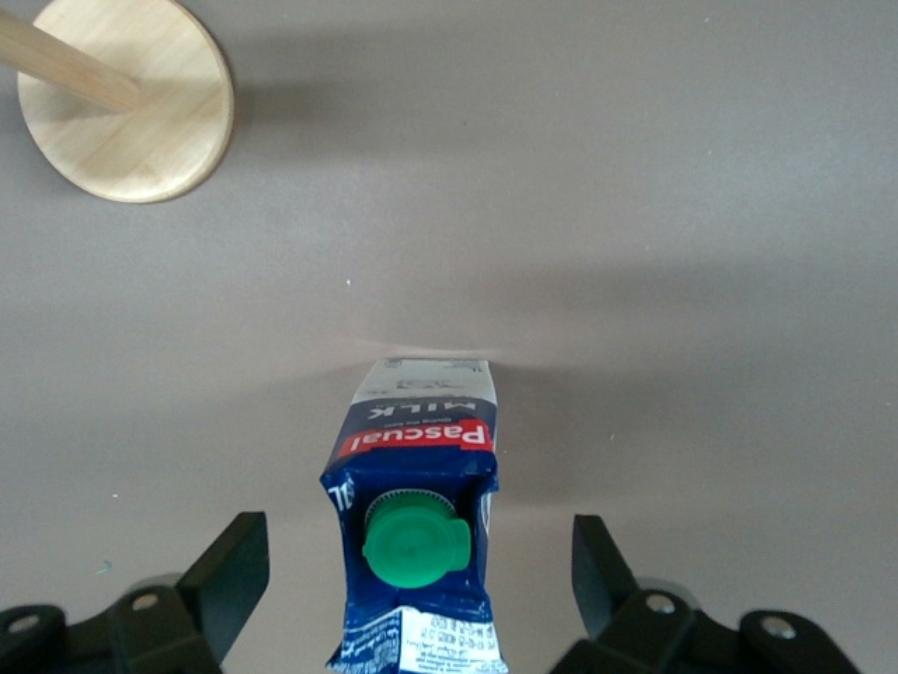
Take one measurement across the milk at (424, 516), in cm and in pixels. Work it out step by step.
Real size: about 5.2 cm
Endpoints: (340, 520), (488, 514)
Apparent size = sqrt((488 - 340)^2 + (520 - 514)^2) = 148 px
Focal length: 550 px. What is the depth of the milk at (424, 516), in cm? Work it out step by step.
Distance from the camera = focal length * real size / apparent size = 550 * 5.2 / 148 = 19.3 cm
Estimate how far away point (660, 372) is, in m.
0.373
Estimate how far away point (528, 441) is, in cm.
38.1
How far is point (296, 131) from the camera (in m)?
0.340
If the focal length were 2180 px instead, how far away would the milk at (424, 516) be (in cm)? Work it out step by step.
Distance from the camera = focal length * real size / apparent size = 2180 * 5.2 / 148 = 76.6 cm
